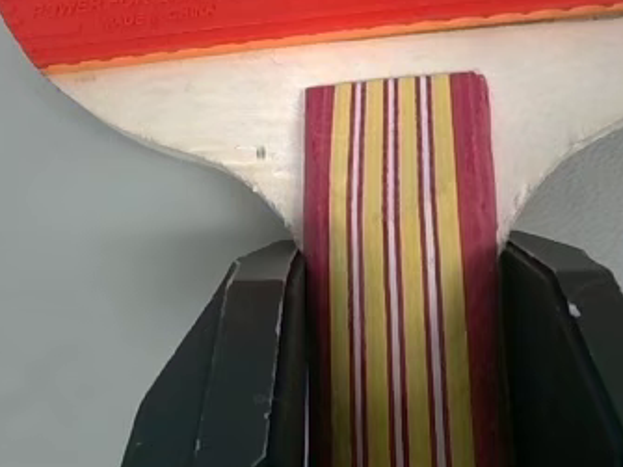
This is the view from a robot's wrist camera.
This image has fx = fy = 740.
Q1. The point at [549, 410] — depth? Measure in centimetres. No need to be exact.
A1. The distance from the camera to the point at [549, 410] is 7 cm.

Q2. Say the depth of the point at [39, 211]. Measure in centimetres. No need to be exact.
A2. The point at [39, 211] has a depth from the camera of 12 cm.

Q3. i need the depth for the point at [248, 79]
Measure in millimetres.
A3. In this image, the depth of the point at [248, 79] is roughly 102 mm.

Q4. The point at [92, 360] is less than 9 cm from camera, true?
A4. no

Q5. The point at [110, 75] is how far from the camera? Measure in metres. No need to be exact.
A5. Along the camera's viewing axis, the point at [110, 75] is 0.11 m out.

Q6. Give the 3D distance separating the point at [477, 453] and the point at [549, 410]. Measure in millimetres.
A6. Measured point to point, the point at [477, 453] and the point at [549, 410] are 12 mm apart.

